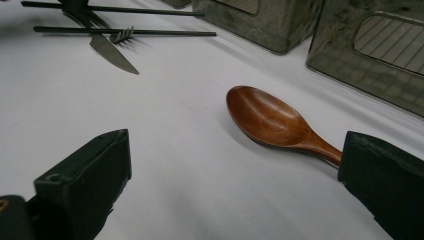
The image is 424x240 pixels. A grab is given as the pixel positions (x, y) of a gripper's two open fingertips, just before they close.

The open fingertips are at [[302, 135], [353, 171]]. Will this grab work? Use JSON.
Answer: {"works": false, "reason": "finger_hits_object"}

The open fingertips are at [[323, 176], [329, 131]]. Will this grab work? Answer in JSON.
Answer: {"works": true}

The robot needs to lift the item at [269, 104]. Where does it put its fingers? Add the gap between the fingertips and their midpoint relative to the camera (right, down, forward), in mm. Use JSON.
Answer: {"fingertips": [[211, 122], [312, 112]], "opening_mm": 76, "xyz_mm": [38, -2, 164]}

